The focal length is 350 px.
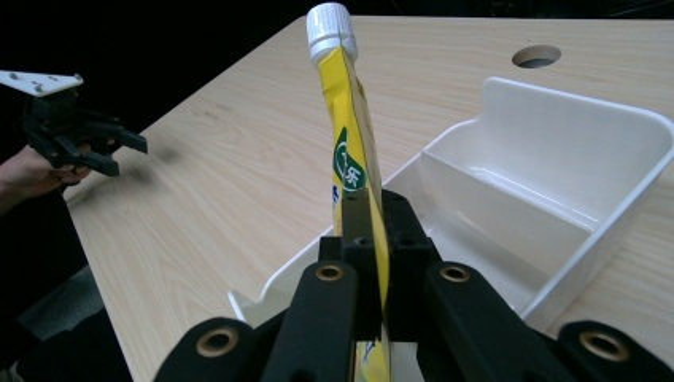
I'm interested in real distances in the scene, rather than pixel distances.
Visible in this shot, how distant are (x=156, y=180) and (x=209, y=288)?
25.6cm

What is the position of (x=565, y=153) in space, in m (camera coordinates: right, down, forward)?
(0.154, -0.025, 0.231)

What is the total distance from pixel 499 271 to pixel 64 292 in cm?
181.8

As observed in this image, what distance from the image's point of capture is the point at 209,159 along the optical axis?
1.629 ft

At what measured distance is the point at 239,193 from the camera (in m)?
0.416

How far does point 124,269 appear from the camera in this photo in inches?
15.62

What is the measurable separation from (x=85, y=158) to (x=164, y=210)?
124mm

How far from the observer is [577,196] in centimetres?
24.3

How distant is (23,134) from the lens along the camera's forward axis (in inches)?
17.88

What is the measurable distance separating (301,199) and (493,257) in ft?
0.647

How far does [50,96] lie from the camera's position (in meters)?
0.435

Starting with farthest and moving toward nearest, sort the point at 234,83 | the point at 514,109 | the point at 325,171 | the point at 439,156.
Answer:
1. the point at 234,83
2. the point at 325,171
3. the point at 439,156
4. the point at 514,109

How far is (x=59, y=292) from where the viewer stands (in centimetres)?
148.4

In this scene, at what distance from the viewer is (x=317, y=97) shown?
50.5 cm

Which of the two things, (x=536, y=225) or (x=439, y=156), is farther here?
(x=439, y=156)

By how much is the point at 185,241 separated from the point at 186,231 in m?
0.015

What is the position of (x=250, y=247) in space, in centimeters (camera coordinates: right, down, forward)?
(-8.7, 5.7, 35.0)

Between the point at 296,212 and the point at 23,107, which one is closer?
the point at 296,212

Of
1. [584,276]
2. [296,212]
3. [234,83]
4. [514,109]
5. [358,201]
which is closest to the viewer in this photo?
[358,201]

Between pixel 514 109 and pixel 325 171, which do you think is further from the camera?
pixel 325 171

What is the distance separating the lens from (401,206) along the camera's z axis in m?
0.097

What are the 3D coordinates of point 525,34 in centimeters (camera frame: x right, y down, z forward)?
(23.8, -19.7, 43.3)

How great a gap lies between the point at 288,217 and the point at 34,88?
0.362m
